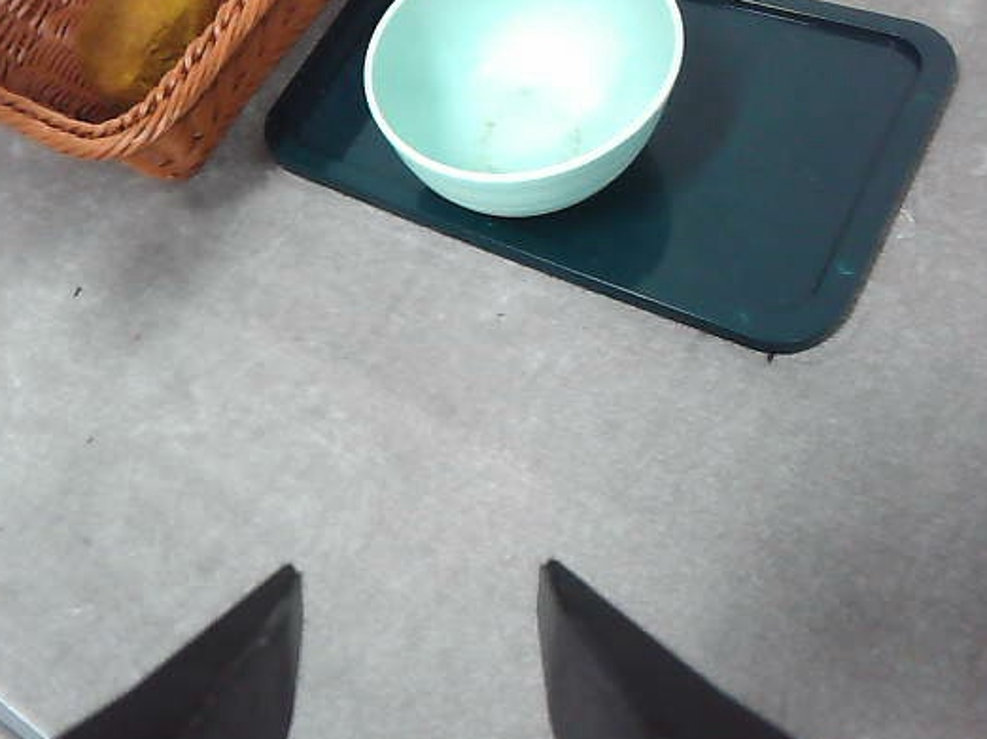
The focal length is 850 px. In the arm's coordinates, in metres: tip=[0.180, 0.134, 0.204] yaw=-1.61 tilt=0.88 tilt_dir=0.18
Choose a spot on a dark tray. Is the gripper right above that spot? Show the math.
Dark tray: pixel (817, 182)
Where the gripper would land: (555, 731)
Gap right in the picture ≈ 0.117 m
Gap up in the picture ≈ 0.201 m
Picture right, in the arm's axes = (cos(yaw), sin(yaw)) = (cos(-1.61), sin(-1.61)) = (-0.039, -0.999)
Picture up, in the arm's axes = (-sin(yaw), cos(yaw)) = (0.999, -0.039)
Move = gap right · picture right + gap up · picture up = 0.117 · (-0.039, -0.999) + 0.201 · (0.999, -0.039) = (0.196, -0.125) m
Goal = tip + move = (0.180, 0.134) + (0.196, -0.125) = (0.376, 0.009) m
Length of the move = √(0.196² + (-0.125)²) = 0.232 m
Lined up (within 0.02 m)? 0.232 ≥ 0.02, so no
